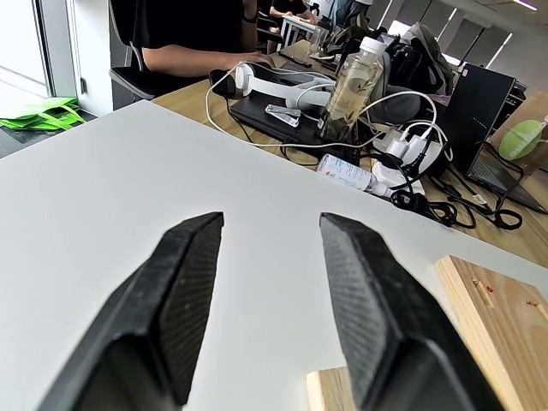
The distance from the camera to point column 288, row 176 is 0.42 m.
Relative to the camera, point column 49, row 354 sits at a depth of 0.17 m.
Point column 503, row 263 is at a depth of 0.43 m.
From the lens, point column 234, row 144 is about 0.45 m away.
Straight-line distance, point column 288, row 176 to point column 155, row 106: 0.27 m.
